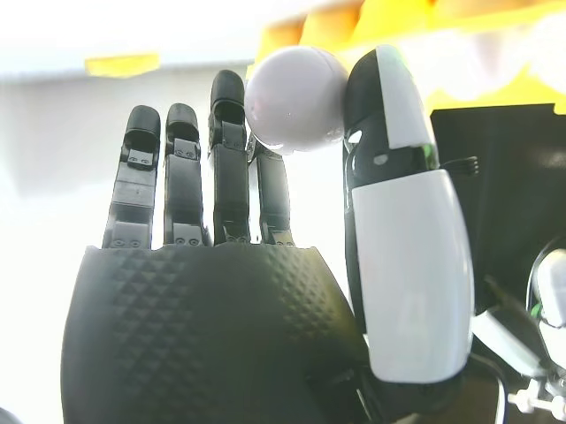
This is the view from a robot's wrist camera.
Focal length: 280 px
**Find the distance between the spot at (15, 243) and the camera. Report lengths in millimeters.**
274 mm

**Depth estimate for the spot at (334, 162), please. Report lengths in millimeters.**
478 mm

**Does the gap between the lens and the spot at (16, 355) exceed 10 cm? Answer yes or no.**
yes

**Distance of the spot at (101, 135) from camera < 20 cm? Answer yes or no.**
no

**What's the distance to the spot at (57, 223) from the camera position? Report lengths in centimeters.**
29.2 cm

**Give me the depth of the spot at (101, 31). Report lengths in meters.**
0.148 m

